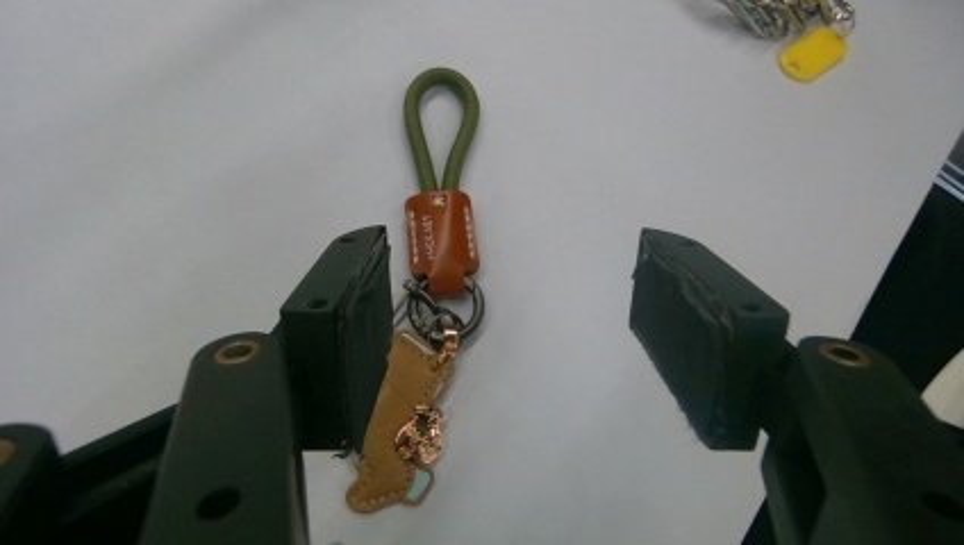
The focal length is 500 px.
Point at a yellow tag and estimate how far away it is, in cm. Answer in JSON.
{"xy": [812, 55], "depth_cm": 25.8}
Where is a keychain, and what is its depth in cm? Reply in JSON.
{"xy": [403, 437], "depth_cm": 15.9}
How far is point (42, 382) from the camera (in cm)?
15.8
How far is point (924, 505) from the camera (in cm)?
4.9
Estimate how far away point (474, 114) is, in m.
0.212
